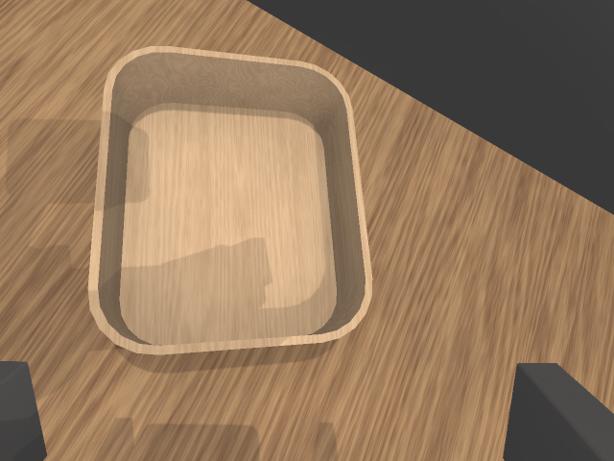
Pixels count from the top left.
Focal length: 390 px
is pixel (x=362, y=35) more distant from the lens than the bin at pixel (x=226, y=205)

yes

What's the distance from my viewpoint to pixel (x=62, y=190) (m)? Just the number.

0.239

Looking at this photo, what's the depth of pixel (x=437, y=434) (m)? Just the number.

0.254

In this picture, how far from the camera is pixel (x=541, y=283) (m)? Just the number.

0.307

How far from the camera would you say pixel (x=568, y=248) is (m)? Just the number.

0.324

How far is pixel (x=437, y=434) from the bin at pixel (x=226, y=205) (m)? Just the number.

0.203

